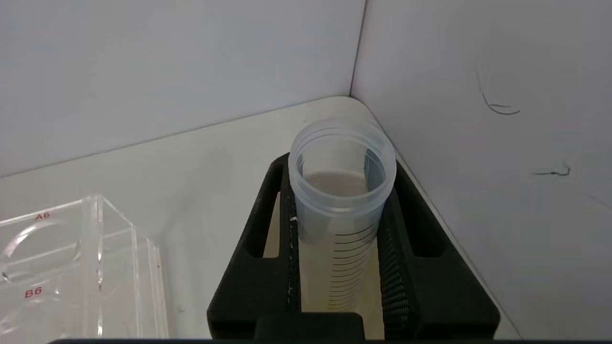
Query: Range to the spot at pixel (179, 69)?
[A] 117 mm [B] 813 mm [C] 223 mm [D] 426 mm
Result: C
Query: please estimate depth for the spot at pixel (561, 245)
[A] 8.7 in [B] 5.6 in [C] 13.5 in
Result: B
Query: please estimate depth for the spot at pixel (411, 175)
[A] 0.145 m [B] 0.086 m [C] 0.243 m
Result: C
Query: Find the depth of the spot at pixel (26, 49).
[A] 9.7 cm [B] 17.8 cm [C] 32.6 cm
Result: B
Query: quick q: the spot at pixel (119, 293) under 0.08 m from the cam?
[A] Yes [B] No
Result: B
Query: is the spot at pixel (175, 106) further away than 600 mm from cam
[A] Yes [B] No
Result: B
